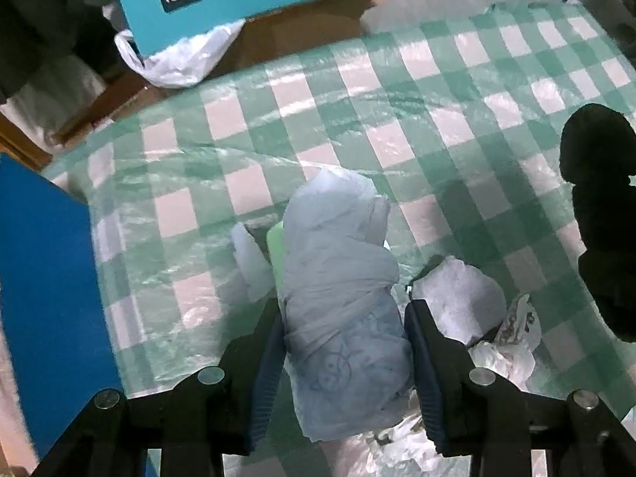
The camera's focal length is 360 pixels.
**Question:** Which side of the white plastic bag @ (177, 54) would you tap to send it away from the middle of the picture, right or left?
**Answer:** right

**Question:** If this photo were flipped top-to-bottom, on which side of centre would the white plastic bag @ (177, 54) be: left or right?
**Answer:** left

